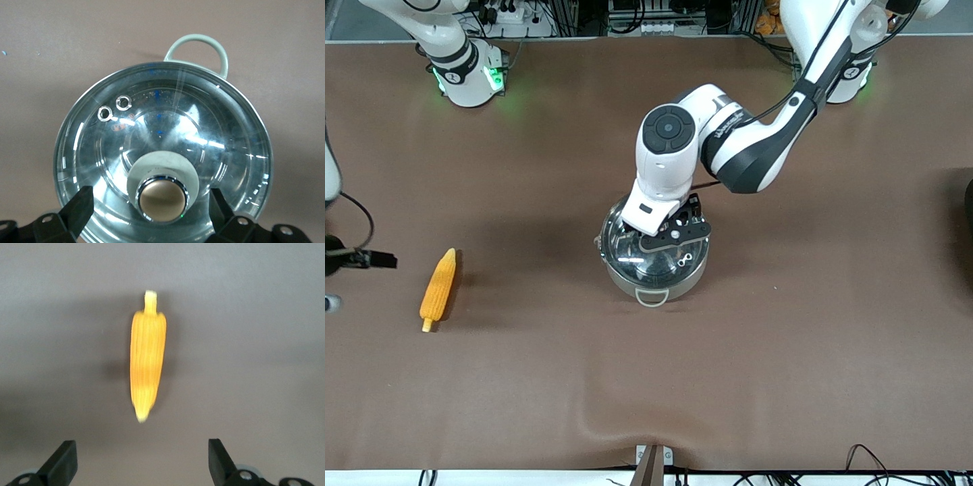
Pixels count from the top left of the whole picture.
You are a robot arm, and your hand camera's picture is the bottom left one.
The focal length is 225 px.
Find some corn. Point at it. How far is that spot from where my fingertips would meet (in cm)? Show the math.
Where the fingertips would meet: pixel (143, 442), depth ≈ 16.4 cm
Corn: pixel (147, 357), depth ≈ 32.9 cm
Forward = object depth − fingertip depth = 32.9 − 16.4 = 16.5 cm
Right of the fingertips ≈ -0.5 cm
Down from the fingertips ≈ -6.5 cm
Distance = √(forward² + right² + down²) = √(16.5² + (-0.5)² + (-6.5)²) = 17.7 cm
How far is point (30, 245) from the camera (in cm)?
32.2
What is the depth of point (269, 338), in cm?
34.9
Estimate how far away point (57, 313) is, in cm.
35.1
